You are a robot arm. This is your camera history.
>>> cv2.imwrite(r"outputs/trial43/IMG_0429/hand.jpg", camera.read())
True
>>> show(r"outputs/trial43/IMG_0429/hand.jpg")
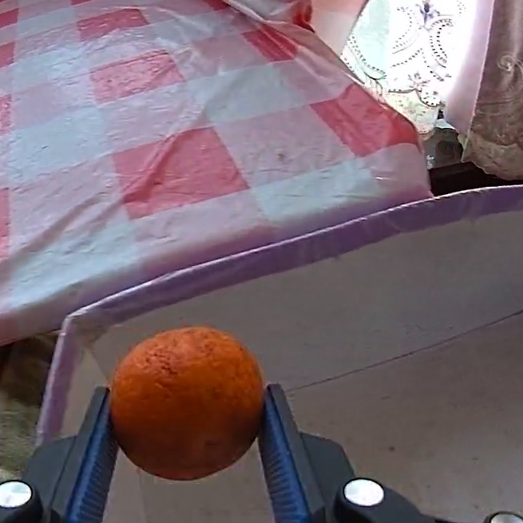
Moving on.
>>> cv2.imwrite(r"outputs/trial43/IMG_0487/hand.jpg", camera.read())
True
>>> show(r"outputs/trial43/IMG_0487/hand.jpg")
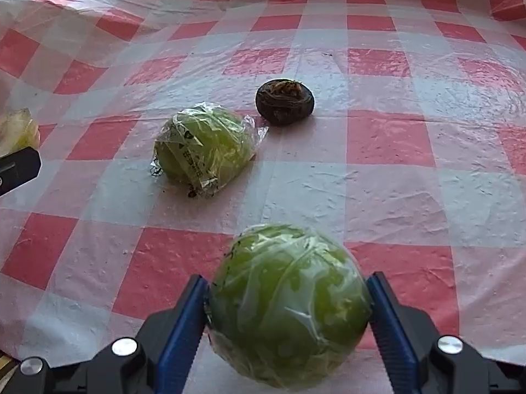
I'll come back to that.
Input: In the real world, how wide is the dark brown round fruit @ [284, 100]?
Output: approx. 41 mm
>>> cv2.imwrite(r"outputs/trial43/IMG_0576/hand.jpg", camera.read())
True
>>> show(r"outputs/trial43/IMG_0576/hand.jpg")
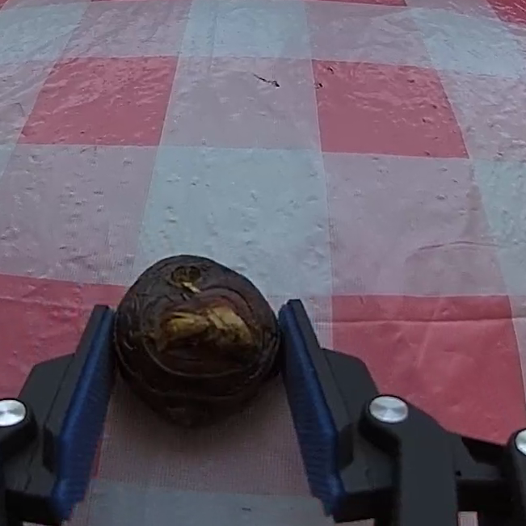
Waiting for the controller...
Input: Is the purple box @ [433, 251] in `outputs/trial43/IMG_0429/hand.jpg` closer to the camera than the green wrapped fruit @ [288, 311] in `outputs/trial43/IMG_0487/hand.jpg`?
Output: no
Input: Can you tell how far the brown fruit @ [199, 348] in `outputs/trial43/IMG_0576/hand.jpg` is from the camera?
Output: approx. 105 mm
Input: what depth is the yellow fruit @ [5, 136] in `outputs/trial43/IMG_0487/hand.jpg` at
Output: approx. 146 mm
